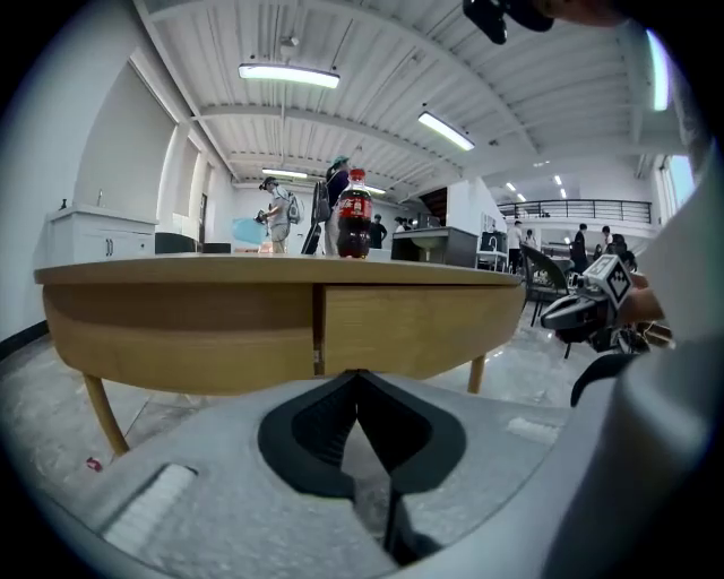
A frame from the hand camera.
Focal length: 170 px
- Give the depth of the surface at (434, 382) relative to the camera. I need it in feet. Just the number.
= 2.0
- Give the depth of the surface at (487, 223) relative to the camera. I need it in feet. Just the number.
= 14.9
- Give the depth of the surface at (277, 259) relative to the camera. I need it in feet. Just the number.
= 0.3
- Give the depth of the surface at (220, 172) relative to the camera. I need it in feet. Just the number.
= 10.4
- Give the depth of the surface at (399, 131) relative to the camera. I need it in feet. Just the number.
= 8.4
- Give the depth of the surface at (325, 171) relative to the camera. I need it in feet. Just the number.
= 13.4
- I want to know how far the surface at (289, 166) is from the camera. I need it in feet. Just the number.
= 12.9
- Give an estimate of the distance between the surface at (289, 166) and the surface at (434, 382). I need it in feet. Just the number.
= 17.9
